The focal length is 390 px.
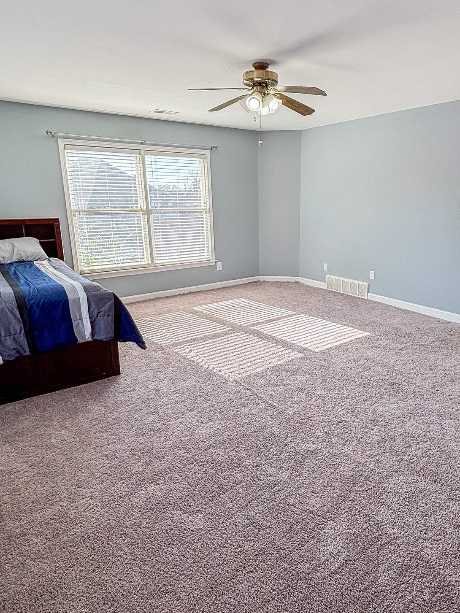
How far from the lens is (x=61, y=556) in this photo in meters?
1.74

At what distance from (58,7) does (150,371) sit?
100.0 inches

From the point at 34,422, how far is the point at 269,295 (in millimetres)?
3663

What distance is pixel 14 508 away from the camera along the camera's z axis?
80.0 inches

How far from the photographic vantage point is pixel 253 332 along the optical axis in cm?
425

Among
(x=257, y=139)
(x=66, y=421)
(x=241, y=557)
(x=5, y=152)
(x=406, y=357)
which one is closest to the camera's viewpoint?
(x=241, y=557)

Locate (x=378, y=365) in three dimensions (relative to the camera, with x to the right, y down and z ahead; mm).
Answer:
(1313, 515, 3322)

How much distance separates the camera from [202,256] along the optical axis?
6116 millimetres

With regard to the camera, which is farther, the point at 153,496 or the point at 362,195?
the point at 362,195

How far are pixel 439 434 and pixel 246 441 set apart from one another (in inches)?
47.5

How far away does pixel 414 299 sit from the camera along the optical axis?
479cm

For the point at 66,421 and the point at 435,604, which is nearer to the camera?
the point at 435,604

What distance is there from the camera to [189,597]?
151 centimetres

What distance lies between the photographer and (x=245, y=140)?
603cm

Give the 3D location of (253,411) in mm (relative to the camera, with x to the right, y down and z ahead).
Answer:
(177, 726, 2731)

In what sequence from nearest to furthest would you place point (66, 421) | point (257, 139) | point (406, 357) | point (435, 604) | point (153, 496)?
1. point (435, 604)
2. point (153, 496)
3. point (66, 421)
4. point (406, 357)
5. point (257, 139)

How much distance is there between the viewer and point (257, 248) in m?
6.62

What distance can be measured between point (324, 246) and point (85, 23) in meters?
4.31

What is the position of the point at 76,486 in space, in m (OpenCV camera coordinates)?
(-0.77, 0.92, 2.15)

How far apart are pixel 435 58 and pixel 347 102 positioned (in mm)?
1527

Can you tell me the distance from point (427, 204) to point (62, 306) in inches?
158

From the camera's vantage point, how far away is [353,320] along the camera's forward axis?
14.8 ft

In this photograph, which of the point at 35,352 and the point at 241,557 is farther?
the point at 35,352
